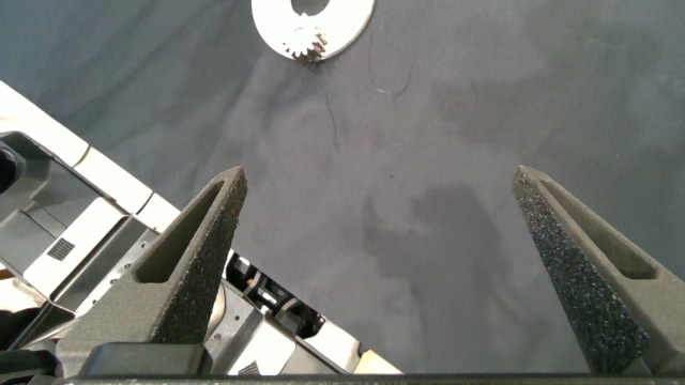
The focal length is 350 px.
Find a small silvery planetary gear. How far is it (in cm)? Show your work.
Pixel: (305, 43)
Opposite edges: (293, 30), (320, 57)
Size in pixels = √((320 − 293)² + (57 − 30)²) = 38 px
Physical size ≈ 3.8 cm
Distance from the camera = focal length × physical size / size in pixels = 350 × 3.8 / 38 = 35.0 cm
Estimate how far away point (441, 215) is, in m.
0.341
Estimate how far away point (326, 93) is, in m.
0.369
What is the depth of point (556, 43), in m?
0.309
